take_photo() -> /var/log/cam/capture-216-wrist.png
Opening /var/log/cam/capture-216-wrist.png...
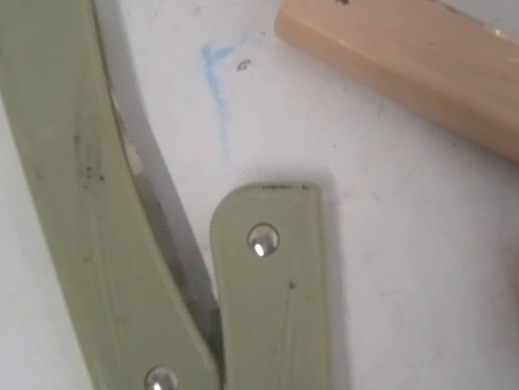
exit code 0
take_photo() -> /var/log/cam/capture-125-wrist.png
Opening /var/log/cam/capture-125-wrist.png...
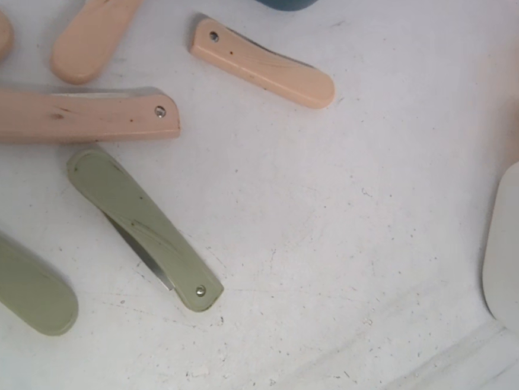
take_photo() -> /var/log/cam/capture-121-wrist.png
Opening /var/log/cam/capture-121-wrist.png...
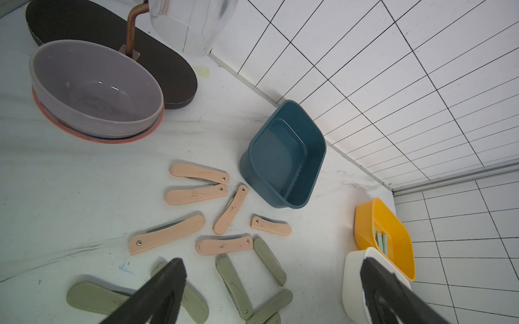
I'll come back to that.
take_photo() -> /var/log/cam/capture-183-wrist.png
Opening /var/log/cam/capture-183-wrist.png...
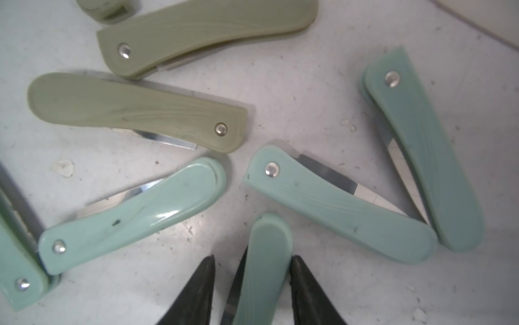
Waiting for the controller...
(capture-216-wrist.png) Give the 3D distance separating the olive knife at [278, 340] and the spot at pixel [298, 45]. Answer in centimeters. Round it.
6 cm
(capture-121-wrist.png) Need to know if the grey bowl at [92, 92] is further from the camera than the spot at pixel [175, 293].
Yep
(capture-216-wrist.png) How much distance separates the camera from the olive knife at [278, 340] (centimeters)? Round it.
Estimated at 10 cm.
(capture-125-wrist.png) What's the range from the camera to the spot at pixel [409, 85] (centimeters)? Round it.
It's 33 cm away.
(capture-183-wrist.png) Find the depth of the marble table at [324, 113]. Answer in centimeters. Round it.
Approximately 9 cm.
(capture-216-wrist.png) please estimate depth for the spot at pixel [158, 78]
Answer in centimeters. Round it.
12 cm, roughly.
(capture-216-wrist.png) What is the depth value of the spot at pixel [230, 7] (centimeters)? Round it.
I'd estimate 12 cm.
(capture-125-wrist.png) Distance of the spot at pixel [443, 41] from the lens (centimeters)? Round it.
It's 36 cm away.
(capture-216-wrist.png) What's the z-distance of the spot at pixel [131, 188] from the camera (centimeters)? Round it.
About 10 cm from the camera.
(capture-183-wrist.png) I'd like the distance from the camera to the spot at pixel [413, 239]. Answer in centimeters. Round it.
The camera is 9 cm from the spot at pixel [413, 239].
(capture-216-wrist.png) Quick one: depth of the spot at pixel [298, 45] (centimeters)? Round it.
Close to 12 cm.
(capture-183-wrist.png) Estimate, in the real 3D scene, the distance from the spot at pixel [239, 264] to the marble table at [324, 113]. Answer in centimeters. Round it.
It comes to 8 cm.
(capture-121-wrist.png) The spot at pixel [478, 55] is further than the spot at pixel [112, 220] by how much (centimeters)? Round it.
Just about 15 cm.
